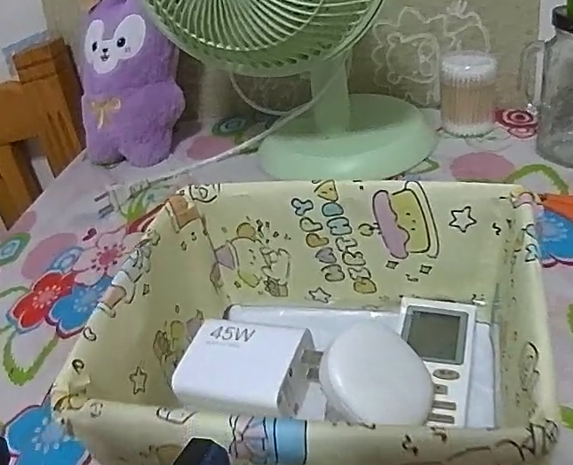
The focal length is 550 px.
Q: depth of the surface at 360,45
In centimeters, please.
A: Depth: 57.8 cm.
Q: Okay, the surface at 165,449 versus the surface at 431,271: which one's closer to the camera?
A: the surface at 165,449
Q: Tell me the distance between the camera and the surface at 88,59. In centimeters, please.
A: About 57.1 cm from the camera.
